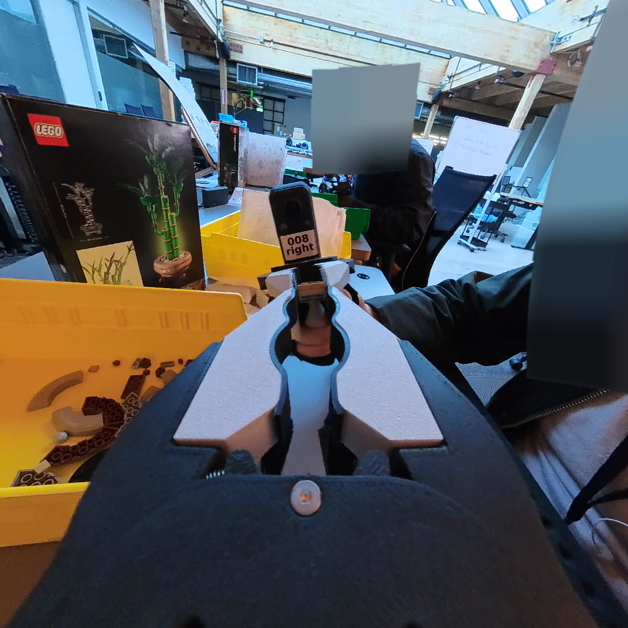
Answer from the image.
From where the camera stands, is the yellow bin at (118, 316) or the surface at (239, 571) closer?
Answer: surface at (239, 571)
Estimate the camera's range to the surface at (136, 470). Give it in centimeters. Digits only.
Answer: 5.8
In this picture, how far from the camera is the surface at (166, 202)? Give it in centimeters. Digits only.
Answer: 38.1
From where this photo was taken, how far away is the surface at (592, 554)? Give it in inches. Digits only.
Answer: 9.7
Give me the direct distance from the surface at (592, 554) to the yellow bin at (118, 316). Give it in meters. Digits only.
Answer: 0.540
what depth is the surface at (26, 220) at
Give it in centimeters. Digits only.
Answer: 177.5
